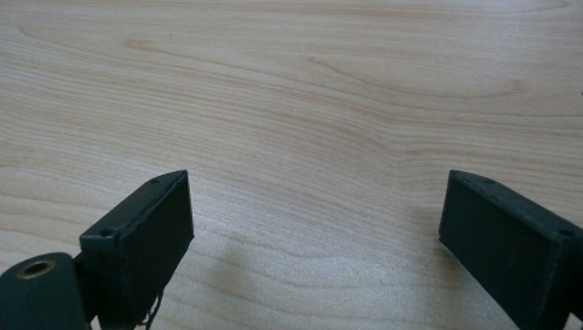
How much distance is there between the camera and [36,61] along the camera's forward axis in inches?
7.27

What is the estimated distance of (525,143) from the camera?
0.119m

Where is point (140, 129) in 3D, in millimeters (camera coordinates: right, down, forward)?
(-74, -17, 147)

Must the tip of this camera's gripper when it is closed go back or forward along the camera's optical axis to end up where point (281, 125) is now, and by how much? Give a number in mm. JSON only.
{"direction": "forward", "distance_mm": 25}

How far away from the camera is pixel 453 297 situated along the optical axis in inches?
3.78

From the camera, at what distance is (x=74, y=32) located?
195 mm

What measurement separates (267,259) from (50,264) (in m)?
0.066

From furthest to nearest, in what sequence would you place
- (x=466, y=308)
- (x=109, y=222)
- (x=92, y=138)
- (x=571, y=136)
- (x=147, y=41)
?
(x=147, y=41)
(x=92, y=138)
(x=571, y=136)
(x=466, y=308)
(x=109, y=222)

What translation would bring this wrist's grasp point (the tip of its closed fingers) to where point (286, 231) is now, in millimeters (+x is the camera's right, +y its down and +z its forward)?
(-10, 19, 1)

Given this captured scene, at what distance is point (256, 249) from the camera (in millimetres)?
111

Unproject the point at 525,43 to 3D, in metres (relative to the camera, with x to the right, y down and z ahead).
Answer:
(0.114, -0.059, 0.144)

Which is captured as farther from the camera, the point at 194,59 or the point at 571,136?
the point at 194,59

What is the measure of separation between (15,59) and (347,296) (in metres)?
0.239

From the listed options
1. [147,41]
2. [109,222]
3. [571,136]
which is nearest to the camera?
[109,222]

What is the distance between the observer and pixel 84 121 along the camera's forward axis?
154 mm

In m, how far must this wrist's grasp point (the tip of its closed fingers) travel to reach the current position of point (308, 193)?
0.009

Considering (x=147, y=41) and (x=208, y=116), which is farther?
(x=147, y=41)

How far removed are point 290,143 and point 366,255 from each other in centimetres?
5.6

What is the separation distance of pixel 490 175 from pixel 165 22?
0.196 meters

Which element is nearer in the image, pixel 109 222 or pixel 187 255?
pixel 109 222

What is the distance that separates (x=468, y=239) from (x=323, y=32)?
0.131 m

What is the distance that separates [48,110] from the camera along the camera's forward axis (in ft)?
0.529

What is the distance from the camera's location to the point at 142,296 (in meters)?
0.066

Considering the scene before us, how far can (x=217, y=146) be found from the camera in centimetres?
13.6

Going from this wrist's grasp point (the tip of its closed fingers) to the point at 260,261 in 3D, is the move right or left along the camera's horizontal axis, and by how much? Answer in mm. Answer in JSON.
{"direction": "left", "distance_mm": 20}

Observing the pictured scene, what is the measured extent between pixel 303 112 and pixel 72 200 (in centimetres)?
11.1

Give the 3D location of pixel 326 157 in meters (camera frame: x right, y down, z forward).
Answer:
(0.015, -0.003, 0.127)
